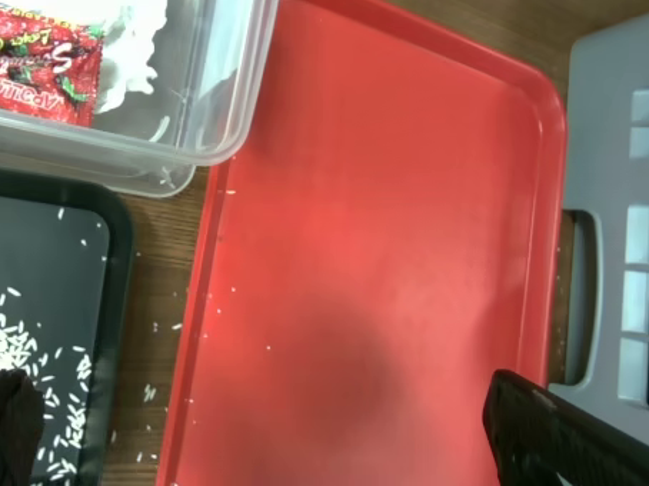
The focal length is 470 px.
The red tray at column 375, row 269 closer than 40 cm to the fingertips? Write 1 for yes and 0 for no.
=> 1
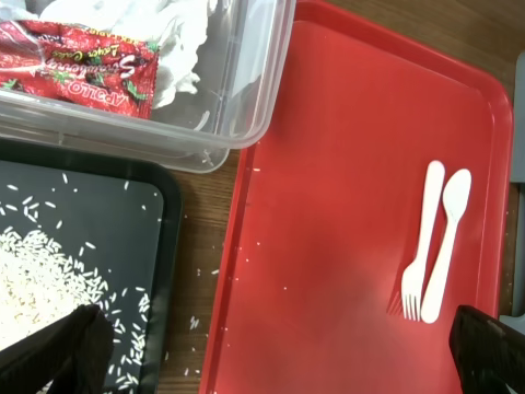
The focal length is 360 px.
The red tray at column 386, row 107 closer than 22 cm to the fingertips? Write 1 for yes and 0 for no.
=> 0
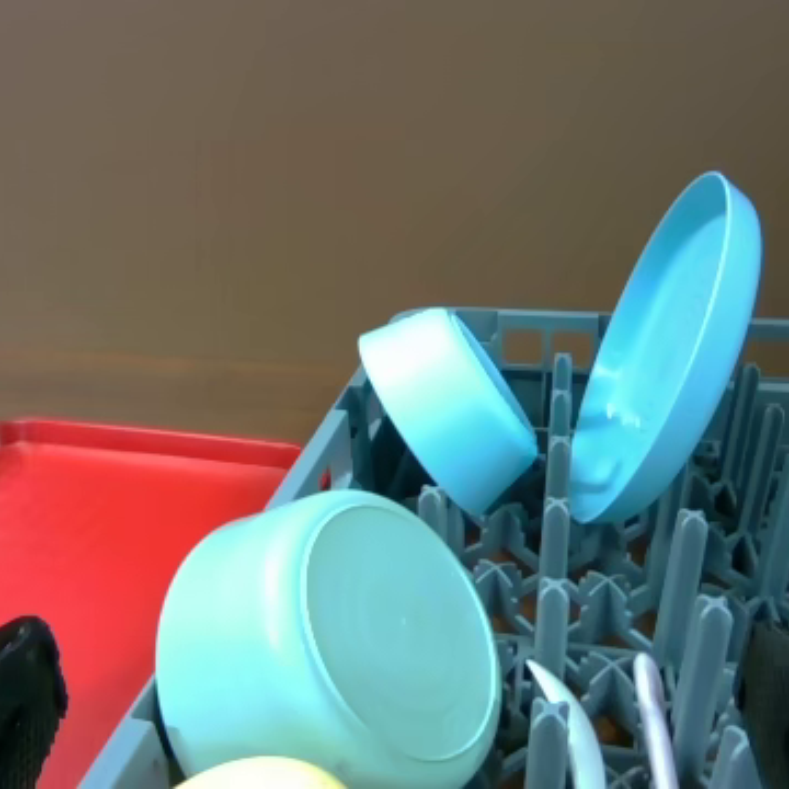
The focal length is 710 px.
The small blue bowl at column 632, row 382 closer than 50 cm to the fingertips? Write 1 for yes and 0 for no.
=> 1
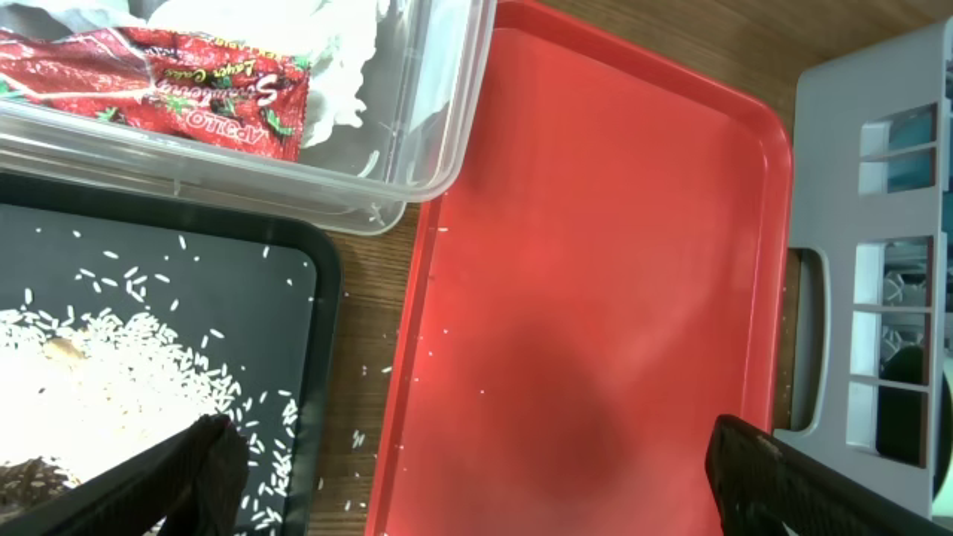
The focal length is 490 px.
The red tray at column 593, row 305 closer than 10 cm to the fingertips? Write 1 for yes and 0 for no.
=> 0
